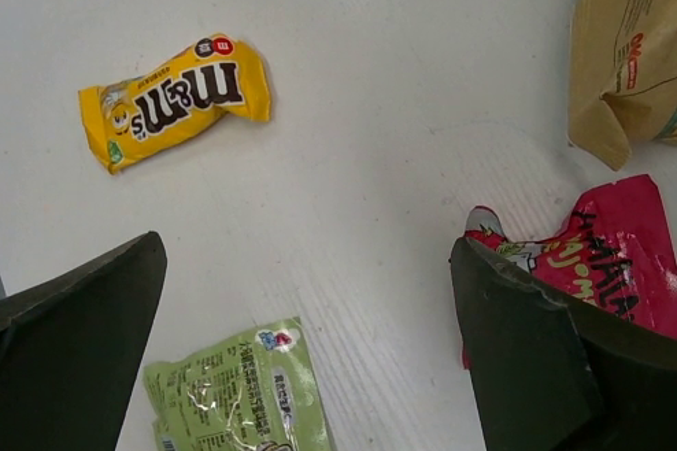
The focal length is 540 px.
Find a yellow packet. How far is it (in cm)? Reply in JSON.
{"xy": [139, 117], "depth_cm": 32.9}
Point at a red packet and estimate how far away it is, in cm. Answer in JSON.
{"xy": [610, 258], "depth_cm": 25.2}
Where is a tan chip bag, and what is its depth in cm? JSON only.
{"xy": [672, 11], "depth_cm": 18.2}
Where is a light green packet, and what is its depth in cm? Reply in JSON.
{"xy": [241, 435], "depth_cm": 28.7}
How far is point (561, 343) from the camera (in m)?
0.08
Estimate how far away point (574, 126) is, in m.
0.22
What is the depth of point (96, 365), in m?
0.11
